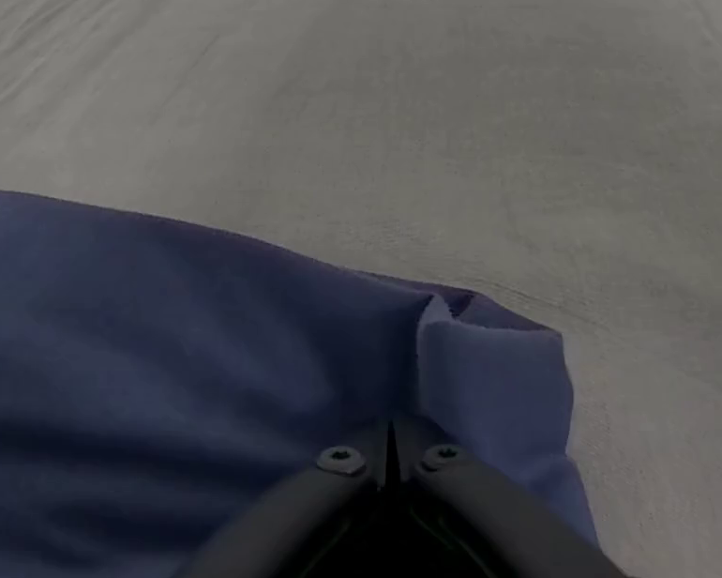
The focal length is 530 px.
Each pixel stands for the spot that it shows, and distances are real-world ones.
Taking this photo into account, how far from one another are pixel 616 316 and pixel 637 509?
0.190 feet

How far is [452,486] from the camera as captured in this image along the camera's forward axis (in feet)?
0.270

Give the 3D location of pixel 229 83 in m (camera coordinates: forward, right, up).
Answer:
(0.246, -0.067, 0.100)

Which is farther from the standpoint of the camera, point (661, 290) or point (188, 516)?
point (661, 290)

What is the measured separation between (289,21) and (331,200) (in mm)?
170

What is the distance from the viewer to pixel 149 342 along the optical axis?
0.456 ft

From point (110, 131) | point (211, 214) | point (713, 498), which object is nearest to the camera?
point (713, 498)

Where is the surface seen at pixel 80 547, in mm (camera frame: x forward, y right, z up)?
(115, -70, -68)

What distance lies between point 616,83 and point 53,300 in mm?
250

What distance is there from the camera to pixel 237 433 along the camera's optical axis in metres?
0.131

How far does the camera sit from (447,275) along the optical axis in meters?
0.162

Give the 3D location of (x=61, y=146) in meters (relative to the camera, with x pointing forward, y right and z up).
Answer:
(0.225, -0.146, 0.062)

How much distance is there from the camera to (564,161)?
0.189 metres

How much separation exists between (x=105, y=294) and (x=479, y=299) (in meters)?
0.106

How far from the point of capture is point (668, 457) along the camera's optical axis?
0.383ft

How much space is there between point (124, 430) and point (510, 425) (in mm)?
95

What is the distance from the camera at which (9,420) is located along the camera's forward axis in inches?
4.99

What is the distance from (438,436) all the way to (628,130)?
16.6 centimetres

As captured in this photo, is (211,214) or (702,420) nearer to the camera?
(702,420)

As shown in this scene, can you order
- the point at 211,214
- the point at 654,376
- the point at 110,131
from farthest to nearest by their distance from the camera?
the point at 110,131 → the point at 211,214 → the point at 654,376

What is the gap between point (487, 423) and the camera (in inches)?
4.59

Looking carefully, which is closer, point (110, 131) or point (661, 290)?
point (661, 290)

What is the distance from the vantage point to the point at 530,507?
2.96 inches
